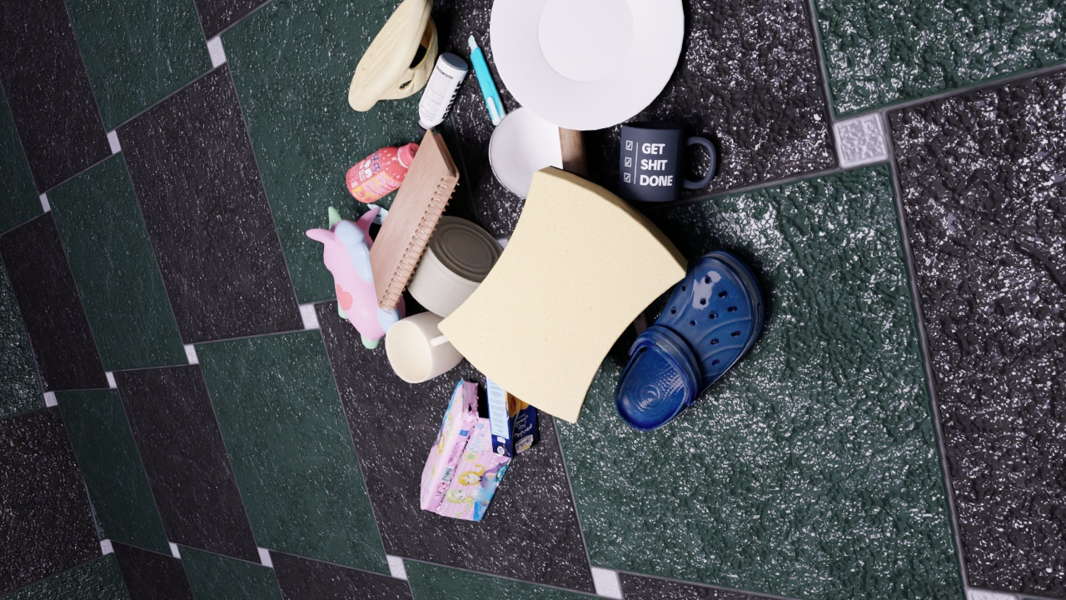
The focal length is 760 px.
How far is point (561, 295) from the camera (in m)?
0.84
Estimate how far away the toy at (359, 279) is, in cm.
117.9
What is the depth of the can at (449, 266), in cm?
104.2
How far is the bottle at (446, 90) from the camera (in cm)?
103.8
